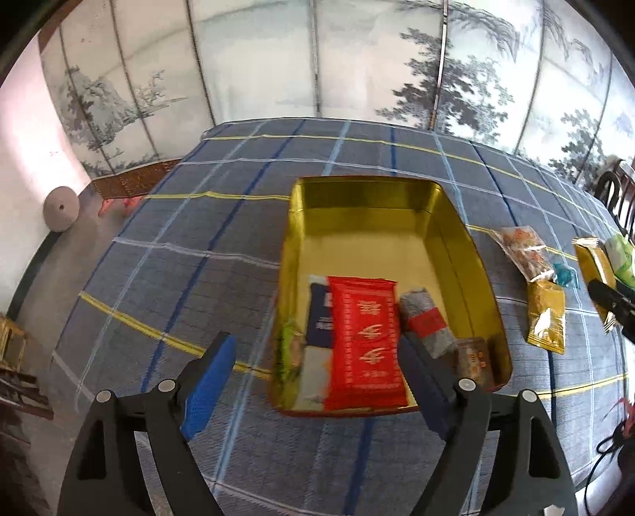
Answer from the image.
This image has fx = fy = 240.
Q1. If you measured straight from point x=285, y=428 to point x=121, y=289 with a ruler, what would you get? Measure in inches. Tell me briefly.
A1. About 10.5 in, straight-line.

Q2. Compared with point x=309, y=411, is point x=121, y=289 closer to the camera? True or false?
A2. false

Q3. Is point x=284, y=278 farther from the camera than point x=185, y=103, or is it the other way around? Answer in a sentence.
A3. I think point x=185, y=103.

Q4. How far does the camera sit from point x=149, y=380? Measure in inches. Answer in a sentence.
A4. The depth is 7.1 in.

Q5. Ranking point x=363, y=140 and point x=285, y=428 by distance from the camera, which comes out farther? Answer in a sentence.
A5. It would be point x=363, y=140.

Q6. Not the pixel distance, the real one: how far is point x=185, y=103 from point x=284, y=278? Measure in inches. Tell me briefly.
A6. ~47.7 in

